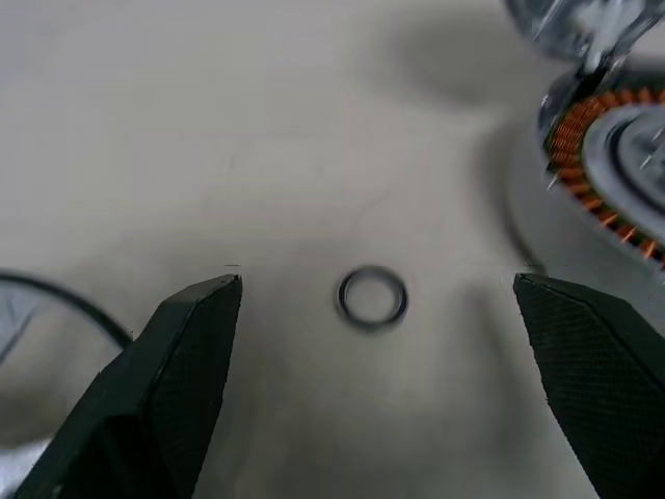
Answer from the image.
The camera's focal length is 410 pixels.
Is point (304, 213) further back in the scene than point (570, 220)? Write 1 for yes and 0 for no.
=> 1
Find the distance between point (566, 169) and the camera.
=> 10.8 cm.
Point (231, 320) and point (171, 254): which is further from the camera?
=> Point (171, 254).
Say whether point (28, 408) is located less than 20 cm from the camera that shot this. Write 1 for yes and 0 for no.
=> 1
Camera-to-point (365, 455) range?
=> 9.1 cm.
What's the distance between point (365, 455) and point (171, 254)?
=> 7.6 cm.
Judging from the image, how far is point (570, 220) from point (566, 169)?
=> 1.5 cm.
